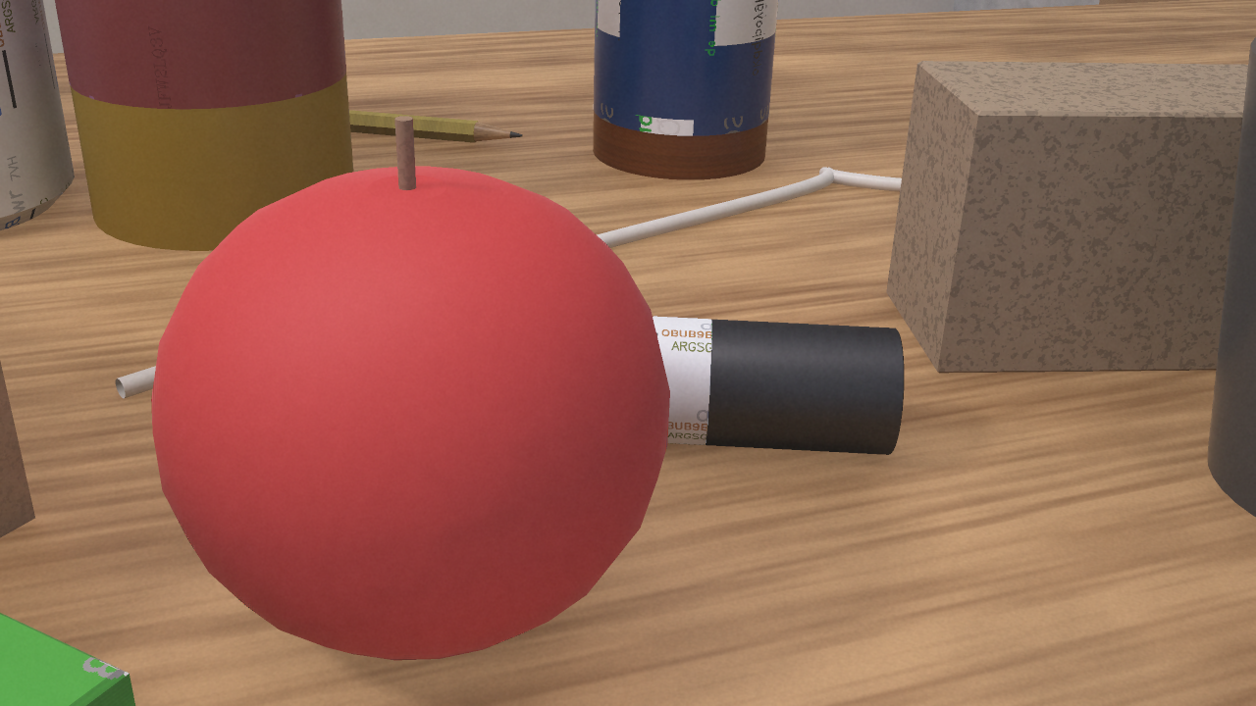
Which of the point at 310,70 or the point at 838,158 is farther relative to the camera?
the point at 838,158

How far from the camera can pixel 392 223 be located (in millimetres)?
169

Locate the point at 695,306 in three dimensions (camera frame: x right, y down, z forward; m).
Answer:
(0.017, -0.012, 0.319)

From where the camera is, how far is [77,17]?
0.32 m

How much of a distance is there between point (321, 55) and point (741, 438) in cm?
17.4

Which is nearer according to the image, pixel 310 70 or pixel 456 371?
pixel 456 371

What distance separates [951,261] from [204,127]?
19.5 centimetres

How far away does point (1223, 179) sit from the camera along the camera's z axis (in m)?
0.27

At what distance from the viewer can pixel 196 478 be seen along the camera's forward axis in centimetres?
16.5

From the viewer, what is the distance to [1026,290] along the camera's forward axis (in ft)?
0.92

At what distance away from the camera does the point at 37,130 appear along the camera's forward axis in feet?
1.14

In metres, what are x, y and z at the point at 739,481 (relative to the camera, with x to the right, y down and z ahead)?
(0.022, 0.026, 0.245)

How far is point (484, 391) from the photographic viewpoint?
0.16 metres

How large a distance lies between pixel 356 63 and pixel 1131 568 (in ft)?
1.34

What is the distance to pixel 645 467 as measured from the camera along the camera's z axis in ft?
0.59

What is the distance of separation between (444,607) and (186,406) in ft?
0.14

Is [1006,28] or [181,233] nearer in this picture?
[181,233]
